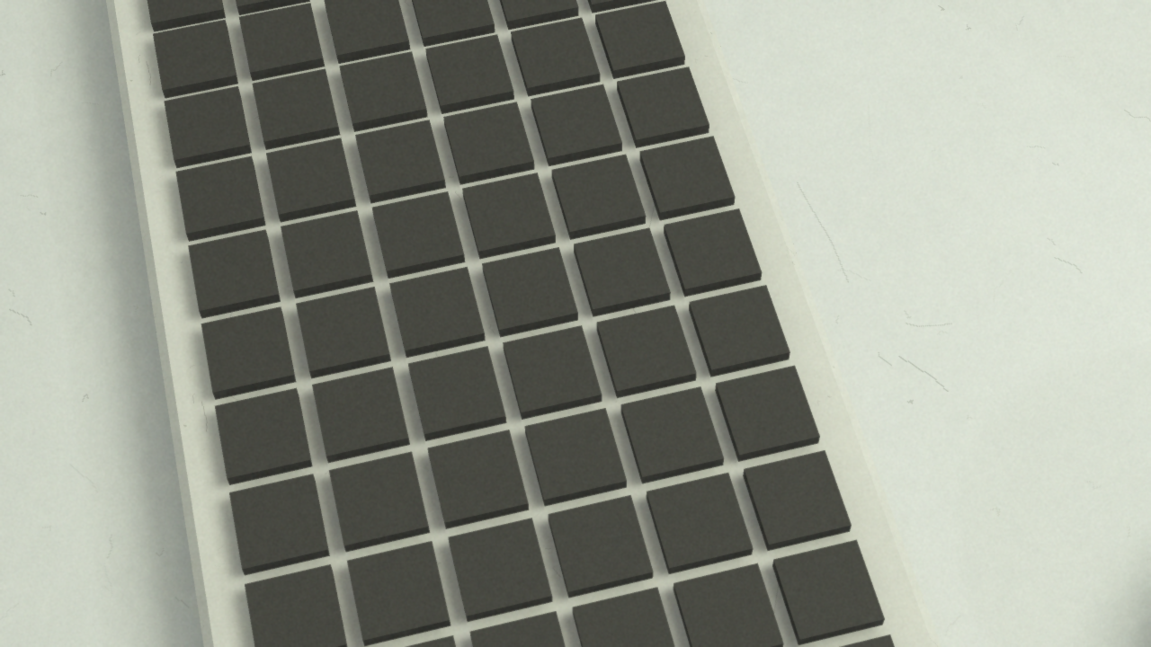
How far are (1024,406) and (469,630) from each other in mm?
123

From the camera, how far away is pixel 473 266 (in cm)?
37.1

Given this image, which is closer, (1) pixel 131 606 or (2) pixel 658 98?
(1) pixel 131 606

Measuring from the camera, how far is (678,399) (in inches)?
13.86

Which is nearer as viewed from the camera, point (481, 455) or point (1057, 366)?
point (481, 455)

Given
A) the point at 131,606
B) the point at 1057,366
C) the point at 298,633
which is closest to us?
the point at 298,633

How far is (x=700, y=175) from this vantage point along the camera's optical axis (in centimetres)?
37.9

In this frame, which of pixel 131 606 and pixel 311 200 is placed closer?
pixel 131 606

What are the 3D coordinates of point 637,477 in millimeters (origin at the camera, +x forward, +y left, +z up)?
(347, -12, -29)

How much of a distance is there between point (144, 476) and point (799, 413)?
130 millimetres

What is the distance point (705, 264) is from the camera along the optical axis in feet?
1.21

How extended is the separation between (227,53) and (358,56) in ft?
0.09

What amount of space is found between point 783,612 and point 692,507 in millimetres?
26

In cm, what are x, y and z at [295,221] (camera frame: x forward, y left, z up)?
(37.8, 5.8, 2.1)

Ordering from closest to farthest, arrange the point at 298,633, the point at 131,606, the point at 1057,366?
the point at 298,633
the point at 131,606
the point at 1057,366

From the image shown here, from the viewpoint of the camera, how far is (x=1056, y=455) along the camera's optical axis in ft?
1.19

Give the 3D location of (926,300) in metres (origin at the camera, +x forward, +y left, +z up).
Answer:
(0.382, -0.073, 0.005)

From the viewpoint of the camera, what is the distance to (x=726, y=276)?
0.37 m

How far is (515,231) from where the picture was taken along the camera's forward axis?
0.37m

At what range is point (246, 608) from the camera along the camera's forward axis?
1.097 feet

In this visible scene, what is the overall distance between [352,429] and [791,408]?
8.4 cm

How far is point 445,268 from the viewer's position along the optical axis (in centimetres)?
37.1

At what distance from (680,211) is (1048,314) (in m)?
0.08
